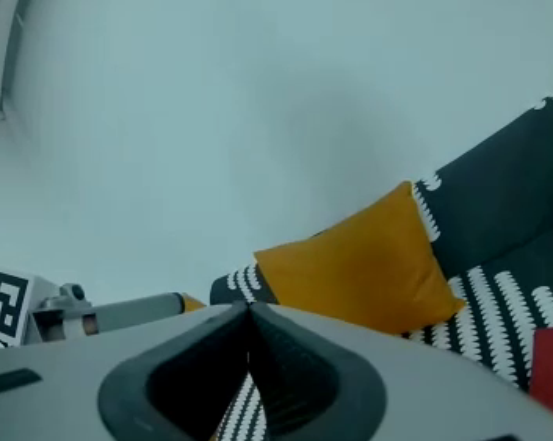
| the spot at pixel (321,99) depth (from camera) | 63.6 cm |
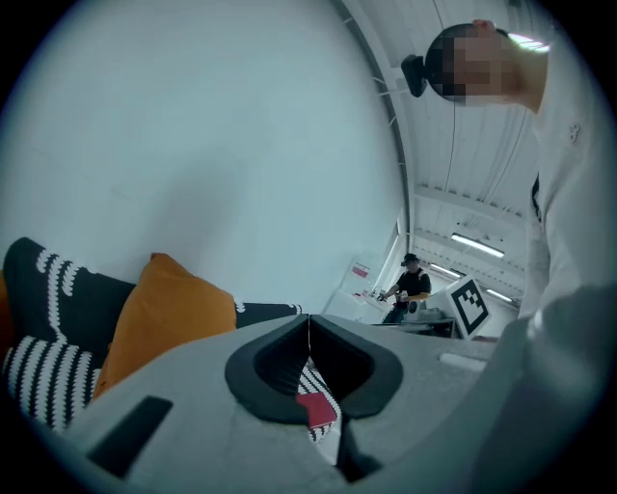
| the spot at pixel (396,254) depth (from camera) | 420.1 cm |
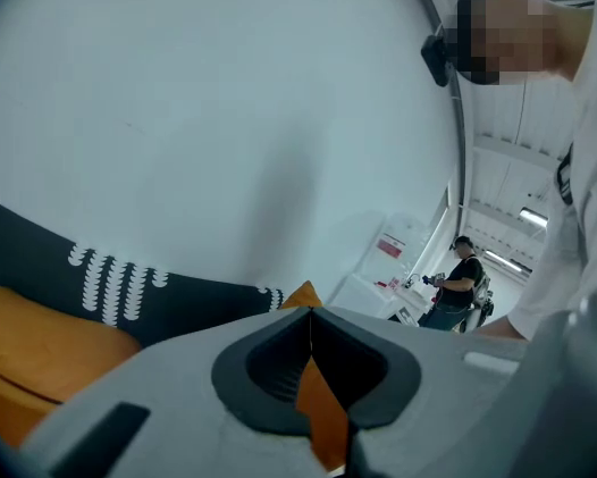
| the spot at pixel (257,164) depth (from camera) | 52.6 cm |
